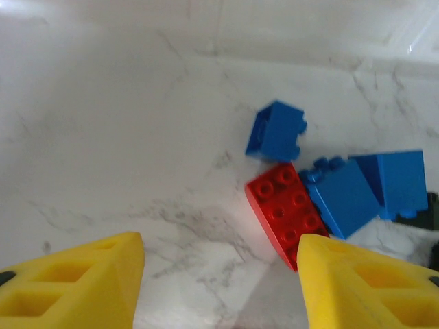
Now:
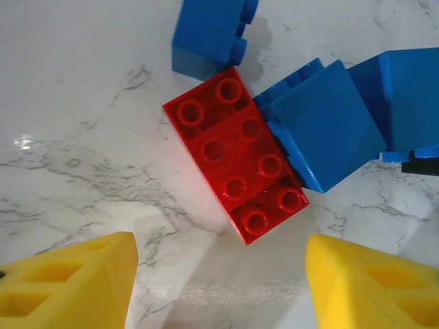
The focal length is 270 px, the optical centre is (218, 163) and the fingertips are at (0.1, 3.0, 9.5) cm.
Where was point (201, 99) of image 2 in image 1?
[271, 181]
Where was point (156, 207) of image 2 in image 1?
[231, 246]
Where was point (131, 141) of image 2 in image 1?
[217, 201]
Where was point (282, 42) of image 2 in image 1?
[313, 135]
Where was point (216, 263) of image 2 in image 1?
[268, 284]
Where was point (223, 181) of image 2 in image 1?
[282, 231]
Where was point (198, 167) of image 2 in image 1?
[267, 221]
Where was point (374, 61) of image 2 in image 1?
[374, 157]
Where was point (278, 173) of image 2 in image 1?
[315, 225]
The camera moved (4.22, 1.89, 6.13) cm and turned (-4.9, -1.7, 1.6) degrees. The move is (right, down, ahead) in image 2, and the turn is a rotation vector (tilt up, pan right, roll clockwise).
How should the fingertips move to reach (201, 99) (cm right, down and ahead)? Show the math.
Same point in image 1: (271, 181)
Lens distortion: small
Without the rotation = (271, 181) rotated by (4.9, 1.7, -1.6) degrees = (279, 156)
Parallax in x = 279 - 201 = 78 px
Pixels from centre = 279 - 218 = 61 px
Depth = (focal length * move right - pixels from centre * move ahead) / parallax = (270 * 4.22 - 61 * 6.13) / 78 = (1139.4 - 373.93) / 78 = 765.47 / 78 = 9.8 cm
Right of the camera = (x - centre x) * depth / focal length = (201 - 218) * 9.8 / 270 = -0.6 cm
Down from the camera = (y - centre y) * depth / focal length = (99 - 163) * 9.8 / 270 = -2.3 cm
Offset = (right, down, depth) - fingertips = (-0.6, -2.3, 9.8) - (0.1, 3.0, 9.5) = (-0.7, -5.3, 0.3) cm
Is that point where the fingertips would close? no
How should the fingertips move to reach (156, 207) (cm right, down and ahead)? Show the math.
Same point in image 1: (231, 246)
Lens distortion: small
Without the rotation = (231, 246) rotated by (4.9, 1.7, -1.6) degrees = (241, 221)
Parallax in x = 241 - 156 = 85 px
Pixels from centre = 241 - 218 = 23 px
Depth = (focal length * move right - pixels from centre * move ahead) / parallax = (270 * 4.22 - 23 * 6.13) / 85 = (1139.4 - 140.99) / 85 = 998.41 / 85 = 11.7 cm
Right of the camera = (x - centre x) * depth / focal length = (156 - 218) * 11.7 / 270 = -2.7 cm
Down from the camera = (y - centre y) * depth / focal length = (207 - 163) * 11.7 / 270 = 1.9 cm
Offset = (right, down, depth) - fingertips = (-2.7, 1.9, 11.7) - (0.1, 3.0, 9.5) = (-2.8, -1.1, 2.2) cm
Is that point where the fingertips would close? no
